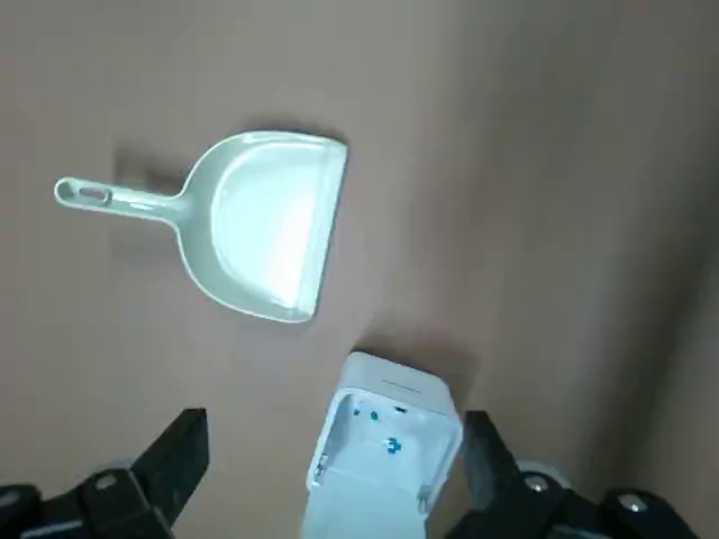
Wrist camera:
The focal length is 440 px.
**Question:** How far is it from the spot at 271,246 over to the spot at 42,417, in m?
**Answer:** 0.435 m

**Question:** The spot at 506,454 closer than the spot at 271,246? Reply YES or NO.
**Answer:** YES

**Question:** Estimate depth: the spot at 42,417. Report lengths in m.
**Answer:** 0.633 m

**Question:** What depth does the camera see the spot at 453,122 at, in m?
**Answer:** 0.519 m

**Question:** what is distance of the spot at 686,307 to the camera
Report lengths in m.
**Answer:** 0.555 m

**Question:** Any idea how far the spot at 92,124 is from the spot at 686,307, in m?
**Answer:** 0.788 m

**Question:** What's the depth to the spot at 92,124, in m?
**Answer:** 0.538 m

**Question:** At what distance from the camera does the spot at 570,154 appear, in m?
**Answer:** 0.521 m

